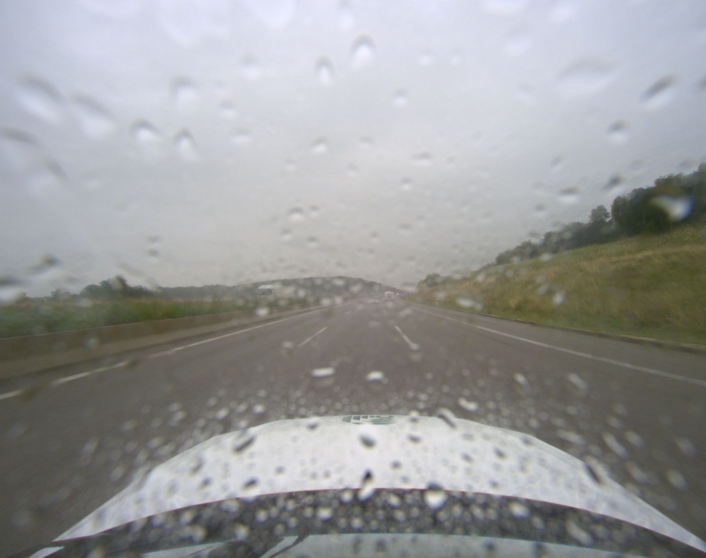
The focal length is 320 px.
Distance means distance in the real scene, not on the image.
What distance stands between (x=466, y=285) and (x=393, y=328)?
127 feet

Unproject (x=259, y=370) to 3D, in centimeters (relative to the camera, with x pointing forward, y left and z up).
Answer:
(671, 196, -191)

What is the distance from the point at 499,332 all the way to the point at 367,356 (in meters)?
7.08

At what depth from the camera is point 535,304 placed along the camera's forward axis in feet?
74.1

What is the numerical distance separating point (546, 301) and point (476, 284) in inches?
936

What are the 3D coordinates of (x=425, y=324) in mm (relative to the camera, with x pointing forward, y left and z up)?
(16706, -3881, -2379)

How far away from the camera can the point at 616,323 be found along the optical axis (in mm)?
13991

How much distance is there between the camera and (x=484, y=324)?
16333mm

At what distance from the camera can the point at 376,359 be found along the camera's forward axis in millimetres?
7525

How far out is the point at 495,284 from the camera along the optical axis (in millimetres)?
35263

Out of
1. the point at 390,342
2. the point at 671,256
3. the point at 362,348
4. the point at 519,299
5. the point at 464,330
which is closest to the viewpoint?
the point at 362,348

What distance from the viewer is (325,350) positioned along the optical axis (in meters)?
8.87

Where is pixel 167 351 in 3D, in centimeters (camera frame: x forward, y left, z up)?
(950, 545, -212)

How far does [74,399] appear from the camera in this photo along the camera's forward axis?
4996 mm

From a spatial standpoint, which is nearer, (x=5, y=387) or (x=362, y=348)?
(x=5, y=387)

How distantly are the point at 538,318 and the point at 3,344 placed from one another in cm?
2275

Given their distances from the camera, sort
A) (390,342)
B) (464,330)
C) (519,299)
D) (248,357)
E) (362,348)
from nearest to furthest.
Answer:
1. (248,357)
2. (362,348)
3. (390,342)
4. (464,330)
5. (519,299)

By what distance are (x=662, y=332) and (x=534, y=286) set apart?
17.3 meters

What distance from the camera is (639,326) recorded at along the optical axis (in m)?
12.8

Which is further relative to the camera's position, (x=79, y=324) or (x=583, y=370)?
(x=79, y=324)

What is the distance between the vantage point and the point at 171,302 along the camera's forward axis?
535 inches

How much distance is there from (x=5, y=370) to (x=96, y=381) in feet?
6.48
